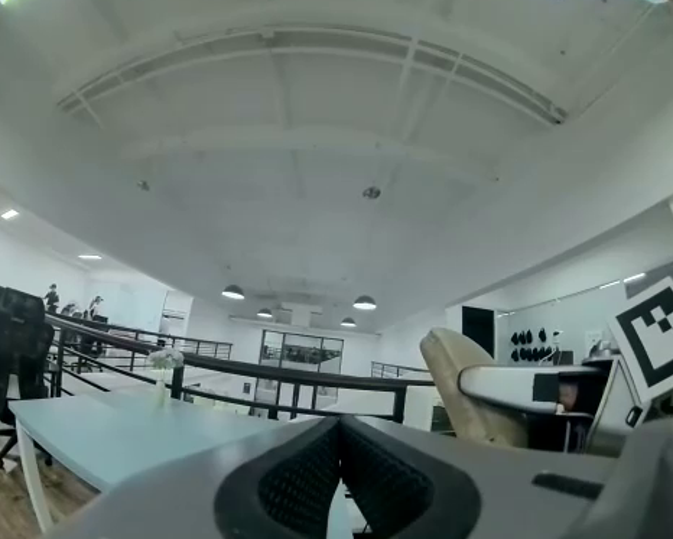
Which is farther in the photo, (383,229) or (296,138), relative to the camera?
(383,229)

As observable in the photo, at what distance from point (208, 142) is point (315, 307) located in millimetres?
5395

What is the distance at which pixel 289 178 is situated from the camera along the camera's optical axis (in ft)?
10.334

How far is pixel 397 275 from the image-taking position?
17.369ft

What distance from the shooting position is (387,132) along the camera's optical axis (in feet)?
7.769

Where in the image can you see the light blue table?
[106, 432]

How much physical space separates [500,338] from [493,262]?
2397mm

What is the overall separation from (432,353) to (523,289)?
4.983 meters

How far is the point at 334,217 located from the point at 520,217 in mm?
2795

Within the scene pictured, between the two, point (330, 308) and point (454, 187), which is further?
point (330, 308)

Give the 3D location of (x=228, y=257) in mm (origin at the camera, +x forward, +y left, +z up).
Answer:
(5171, 2691, 342)

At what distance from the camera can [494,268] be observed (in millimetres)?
2480

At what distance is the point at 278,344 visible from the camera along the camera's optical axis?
286.37 inches

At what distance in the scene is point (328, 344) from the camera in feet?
25.004

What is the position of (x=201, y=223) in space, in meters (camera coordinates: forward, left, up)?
(4.021, 2.713, 1.006)

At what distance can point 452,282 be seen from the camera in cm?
333.2

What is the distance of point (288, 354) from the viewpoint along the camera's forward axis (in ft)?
23.885

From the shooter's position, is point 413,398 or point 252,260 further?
point 252,260
